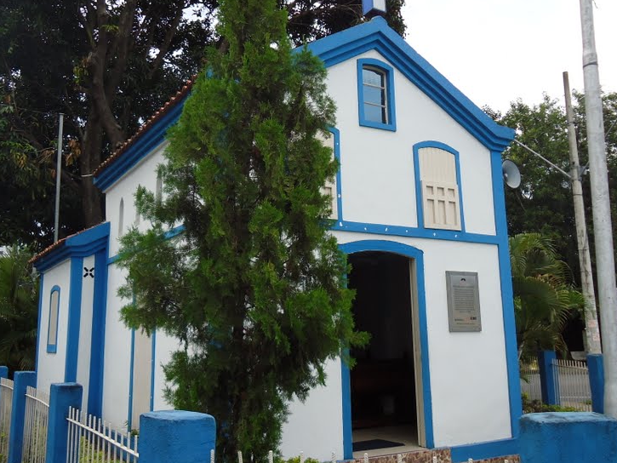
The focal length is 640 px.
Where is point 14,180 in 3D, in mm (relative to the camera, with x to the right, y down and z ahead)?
(-8598, -1484, 18545)

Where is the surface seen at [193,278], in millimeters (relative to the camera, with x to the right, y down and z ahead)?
(-980, 401, 5457)

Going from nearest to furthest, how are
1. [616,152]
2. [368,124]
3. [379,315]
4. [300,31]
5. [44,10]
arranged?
[368,124] < [379,315] < [44,10] < [300,31] < [616,152]

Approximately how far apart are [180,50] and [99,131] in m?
5.04

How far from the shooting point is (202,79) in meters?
5.81

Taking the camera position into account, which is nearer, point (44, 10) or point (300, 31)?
point (44, 10)

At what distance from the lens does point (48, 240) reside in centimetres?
2153

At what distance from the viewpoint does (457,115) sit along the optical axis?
10.7 m

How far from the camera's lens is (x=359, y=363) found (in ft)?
42.2

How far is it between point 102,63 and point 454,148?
41.3ft

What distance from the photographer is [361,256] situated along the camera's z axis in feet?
40.9

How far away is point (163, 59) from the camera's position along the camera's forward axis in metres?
22.2

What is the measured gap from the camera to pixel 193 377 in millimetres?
5578

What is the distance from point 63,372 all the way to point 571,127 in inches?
539

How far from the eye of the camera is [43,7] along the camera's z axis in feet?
62.0

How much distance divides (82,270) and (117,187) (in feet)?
5.92

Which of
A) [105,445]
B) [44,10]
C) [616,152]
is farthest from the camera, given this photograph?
[616,152]

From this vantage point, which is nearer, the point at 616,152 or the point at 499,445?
the point at 499,445

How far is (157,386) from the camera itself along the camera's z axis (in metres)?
9.41

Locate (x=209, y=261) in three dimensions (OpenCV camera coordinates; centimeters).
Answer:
(-83, 25, 539)

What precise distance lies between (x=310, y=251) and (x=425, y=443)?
5030 mm

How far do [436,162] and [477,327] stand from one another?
105 inches

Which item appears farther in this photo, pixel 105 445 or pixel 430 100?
pixel 430 100
